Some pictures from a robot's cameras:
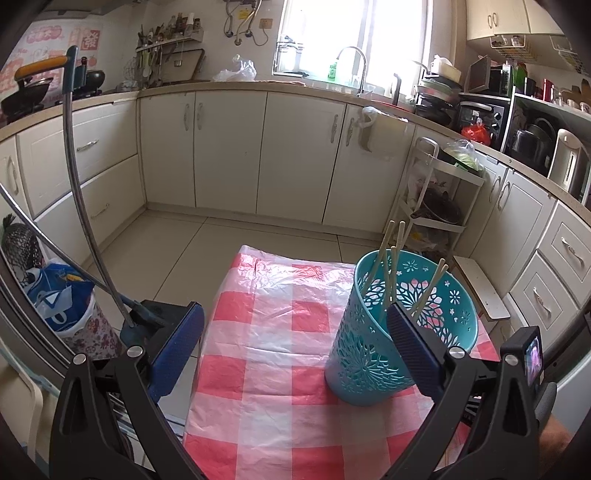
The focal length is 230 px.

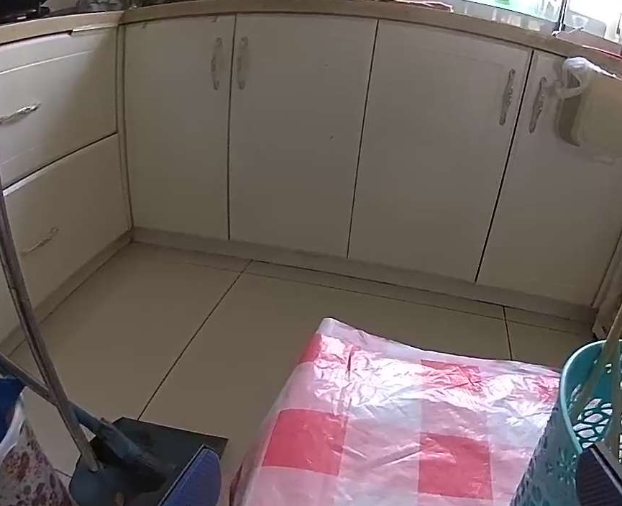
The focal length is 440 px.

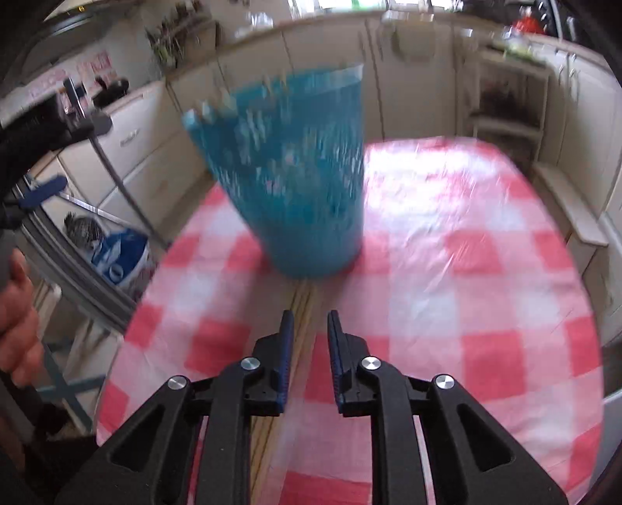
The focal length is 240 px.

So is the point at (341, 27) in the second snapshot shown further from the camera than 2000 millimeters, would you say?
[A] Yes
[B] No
B
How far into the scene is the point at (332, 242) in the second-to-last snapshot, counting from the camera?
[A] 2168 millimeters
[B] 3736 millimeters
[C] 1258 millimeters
C
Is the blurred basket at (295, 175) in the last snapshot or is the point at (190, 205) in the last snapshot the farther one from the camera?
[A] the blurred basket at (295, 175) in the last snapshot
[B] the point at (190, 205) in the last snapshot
B
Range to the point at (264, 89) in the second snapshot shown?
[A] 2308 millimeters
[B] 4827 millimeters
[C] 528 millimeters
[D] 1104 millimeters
D
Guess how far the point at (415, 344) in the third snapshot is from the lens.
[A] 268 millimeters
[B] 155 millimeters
B
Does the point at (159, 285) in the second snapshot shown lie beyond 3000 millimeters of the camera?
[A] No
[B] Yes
A
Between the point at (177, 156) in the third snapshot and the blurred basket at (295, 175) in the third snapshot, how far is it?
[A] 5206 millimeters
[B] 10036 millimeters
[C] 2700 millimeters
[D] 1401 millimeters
D
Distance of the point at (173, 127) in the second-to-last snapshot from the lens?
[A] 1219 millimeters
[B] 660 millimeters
A
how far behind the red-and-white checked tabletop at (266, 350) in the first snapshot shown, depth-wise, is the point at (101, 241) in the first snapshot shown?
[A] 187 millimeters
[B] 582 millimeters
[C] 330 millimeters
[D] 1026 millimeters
B
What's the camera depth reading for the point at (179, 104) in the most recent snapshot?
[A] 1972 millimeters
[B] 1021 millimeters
B
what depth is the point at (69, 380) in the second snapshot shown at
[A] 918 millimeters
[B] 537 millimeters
A
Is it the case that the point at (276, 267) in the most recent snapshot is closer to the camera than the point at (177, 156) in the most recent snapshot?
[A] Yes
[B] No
A
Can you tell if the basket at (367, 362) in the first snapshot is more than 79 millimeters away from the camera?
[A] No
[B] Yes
B
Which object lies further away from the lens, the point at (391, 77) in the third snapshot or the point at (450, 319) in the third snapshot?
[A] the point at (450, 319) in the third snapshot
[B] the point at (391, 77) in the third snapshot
B
